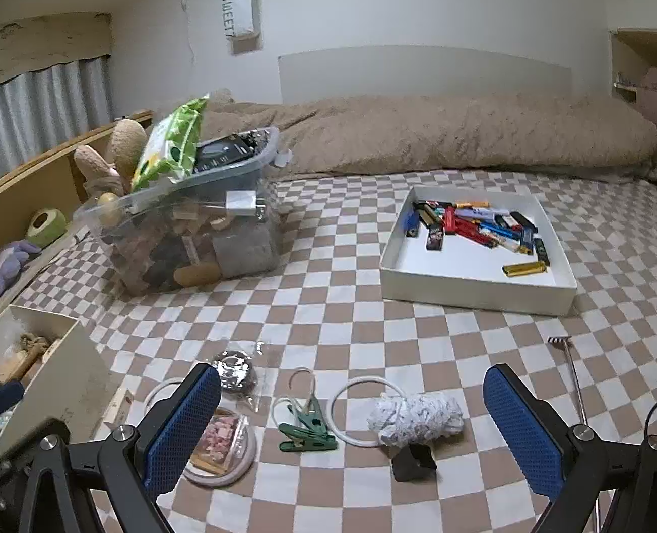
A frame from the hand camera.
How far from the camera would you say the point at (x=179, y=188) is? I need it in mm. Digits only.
390
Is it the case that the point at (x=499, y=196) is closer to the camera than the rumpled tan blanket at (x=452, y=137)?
yes
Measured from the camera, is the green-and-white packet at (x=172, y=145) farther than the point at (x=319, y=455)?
yes
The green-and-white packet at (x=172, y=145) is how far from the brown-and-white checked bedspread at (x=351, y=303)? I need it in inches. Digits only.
13.6
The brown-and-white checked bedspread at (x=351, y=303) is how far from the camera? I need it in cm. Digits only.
41.5
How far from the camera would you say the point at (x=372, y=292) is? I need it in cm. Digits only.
43.1
